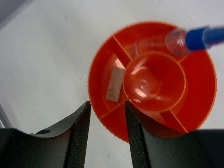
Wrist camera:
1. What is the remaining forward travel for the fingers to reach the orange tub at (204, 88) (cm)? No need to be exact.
2
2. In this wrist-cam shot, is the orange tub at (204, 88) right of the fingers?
yes
